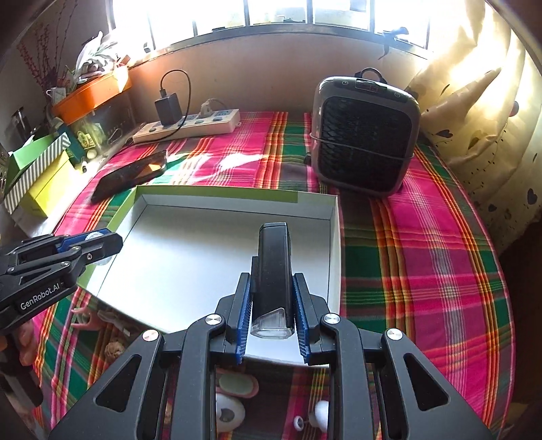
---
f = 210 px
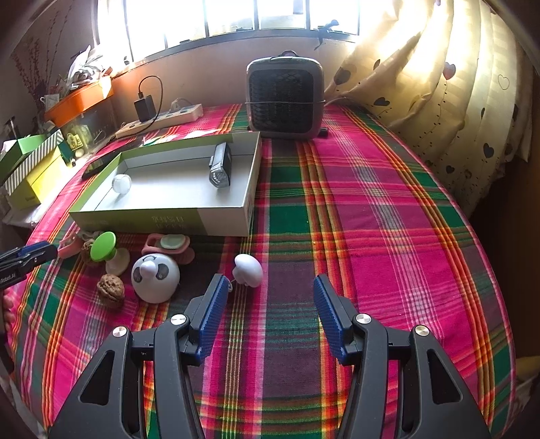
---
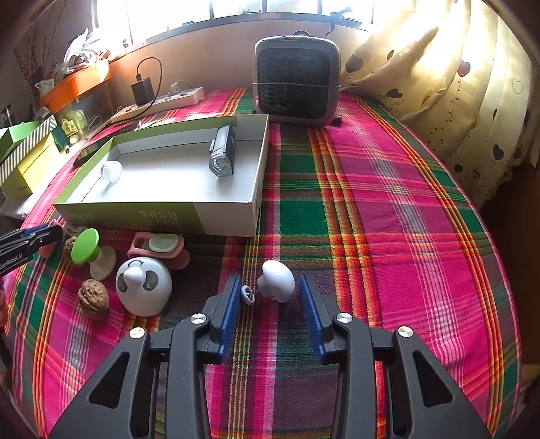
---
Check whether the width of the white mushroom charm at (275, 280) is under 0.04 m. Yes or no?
yes
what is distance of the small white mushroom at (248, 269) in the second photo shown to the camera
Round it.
0.14 m
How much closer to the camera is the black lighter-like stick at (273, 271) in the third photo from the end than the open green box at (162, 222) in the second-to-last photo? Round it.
0.07 m
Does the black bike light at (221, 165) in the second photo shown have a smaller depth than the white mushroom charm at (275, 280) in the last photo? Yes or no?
no
